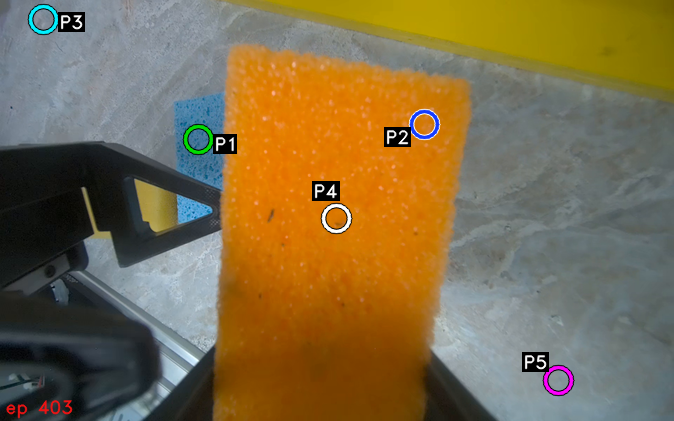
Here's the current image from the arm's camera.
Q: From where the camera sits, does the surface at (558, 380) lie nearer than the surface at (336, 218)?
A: no
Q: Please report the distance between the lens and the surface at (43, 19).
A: 31.8 cm
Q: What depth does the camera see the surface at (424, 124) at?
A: 6.3 cm
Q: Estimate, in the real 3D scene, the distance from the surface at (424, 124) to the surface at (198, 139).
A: 23.8 cm
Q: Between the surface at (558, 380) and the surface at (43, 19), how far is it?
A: 68.2 cm
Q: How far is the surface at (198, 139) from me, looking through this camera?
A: 24.1 cm
